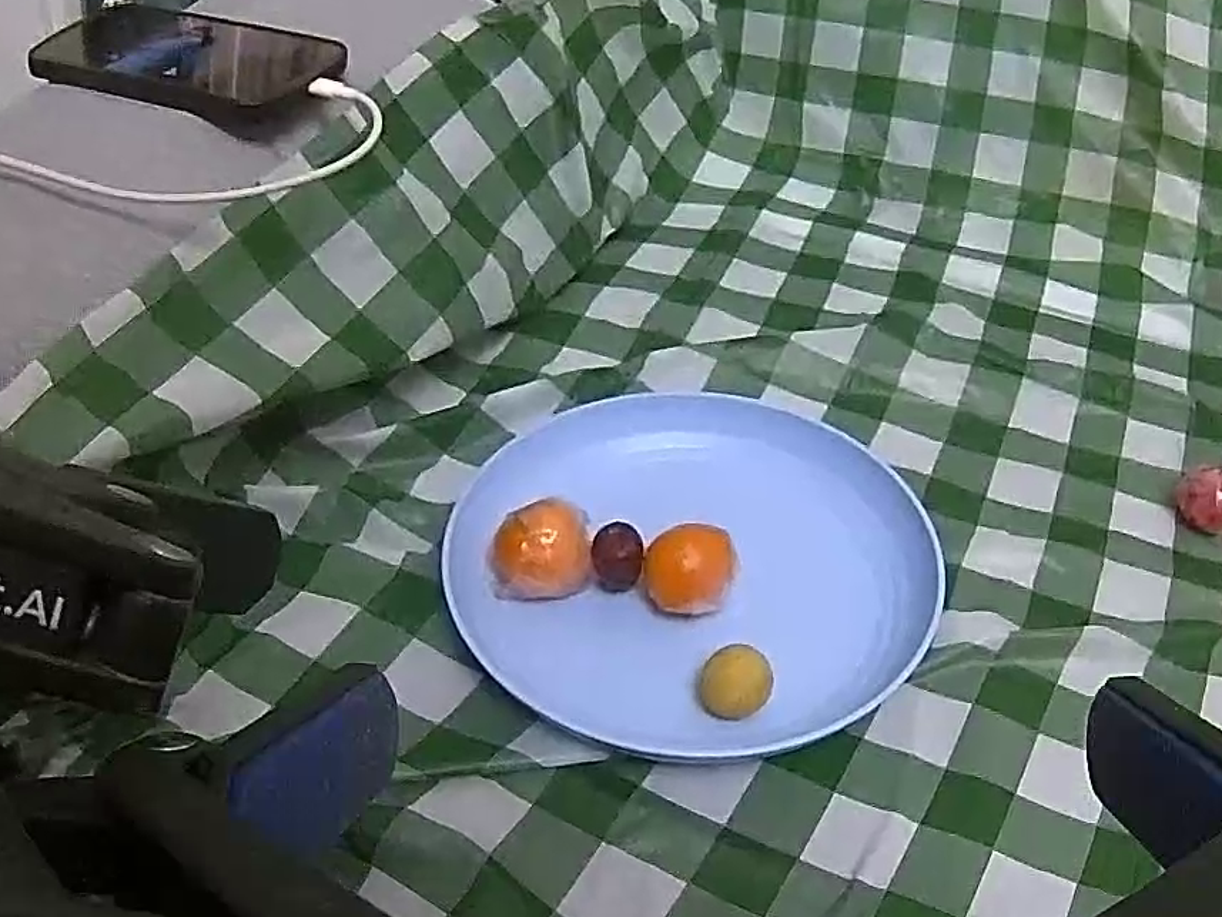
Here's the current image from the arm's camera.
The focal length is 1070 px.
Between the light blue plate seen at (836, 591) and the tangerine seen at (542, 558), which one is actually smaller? the tangerine
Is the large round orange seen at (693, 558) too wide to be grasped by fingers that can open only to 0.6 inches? yes
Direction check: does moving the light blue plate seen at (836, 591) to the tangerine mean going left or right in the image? left
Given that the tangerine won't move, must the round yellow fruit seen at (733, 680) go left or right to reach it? left
